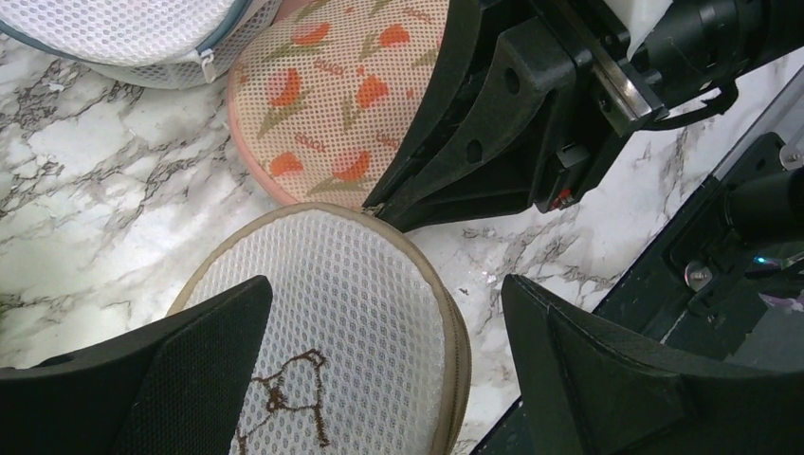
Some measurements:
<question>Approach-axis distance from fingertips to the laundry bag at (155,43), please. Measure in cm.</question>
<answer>In the gripper's forward direction, the gap from the tips to the laundry bag at (155,43) measures 13.0 centimetres.</answer>
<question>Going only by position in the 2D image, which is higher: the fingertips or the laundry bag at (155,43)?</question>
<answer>In the 2D image, the laundry bag at (155,43) appears higher than the fingertips.</answer>
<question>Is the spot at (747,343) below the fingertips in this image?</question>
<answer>Yes.</answer>
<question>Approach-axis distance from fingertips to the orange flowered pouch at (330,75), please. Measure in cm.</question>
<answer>In the gripper's forward direction, the gap from the tips to the orange flowered pouch at (330,75) measures 17.9 centimetres.</answer>
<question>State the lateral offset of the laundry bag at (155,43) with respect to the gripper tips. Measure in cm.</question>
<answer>Relative to the jaws, the side-to-side position of the laundry bag at (155,43) is 12.2 centimetres left.</answer>
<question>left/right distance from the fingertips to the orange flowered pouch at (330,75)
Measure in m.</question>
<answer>For the fingers to line up with the orange flowered pouch at (330,75), the hand should shift 0.042 metres left.</answer>
